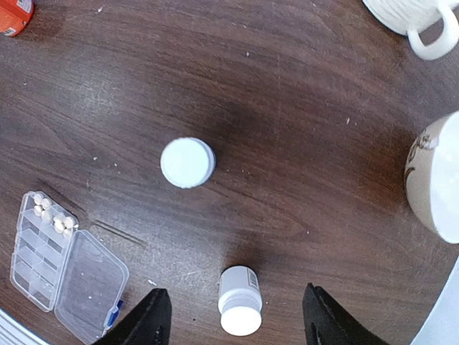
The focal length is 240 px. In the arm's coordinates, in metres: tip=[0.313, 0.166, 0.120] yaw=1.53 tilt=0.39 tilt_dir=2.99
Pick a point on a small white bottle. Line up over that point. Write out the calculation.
Small white bottle: at (239, 297)
Going straight down, the gripper lands at: (230, 231)
Gap right in the picture ≈ 0.005 m
Gap up in the picture ≈ -0.037 m
Picture right, in the arm's axes = (cos(yaw), sin(yaw)) = (cos(1.53), sin(1.53)) = (0.041, 0.999)
Picture up, in the arm's axes = (-sin(yaw), cos(yaw)) = (-0.999, 0.041)
Move = gap right × picture right + gap up × picture up = 0.005 × (0.041, 0.999) + (-0.037) × (-0.999, 0.041) = (0.037, 0.003) m
Target = tip + move = (0.313, 0.166) + (0.037, 0.003) = (0.350, 0.169) m
Distance to move = √(0.037² + 0.003²) = 0.037 m
Lined up already (within 0.02 m)? 0.037 ≥ 0.02, so no
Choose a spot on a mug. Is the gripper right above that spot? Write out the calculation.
Mug: at (432, 162)
Going straight down, the gripper lands at: (230, 231)
Gap right in the picture ≈ 0.153 m
Gap up in the picture ≈ 0.056 m
Picture right, in the arm's axes = (cos(yaw), sin(yaw)) = (cos(1.53), sin(1.53)) = (0.041, 0.999)
Picture up, in the arm's axes = (-sin(yaw), cos(yaw)) = (-0.999, 0.041)
Move = gap right × picture right + gap up × picture up = 0.153 × (0.041, 0.999) + 0.056 × (-0.999, 0.041) = (-0.050, 0.155) m
Target = tip + move = (0.313, 0.166) + (-0.050, 0.155) = (0.263, 0.321) m
Distance to move = √((-0.050)² + 0.155²) = 0.163 m
Lined up (within 0.02 m)? 0.163 ≥ 0.02, so no
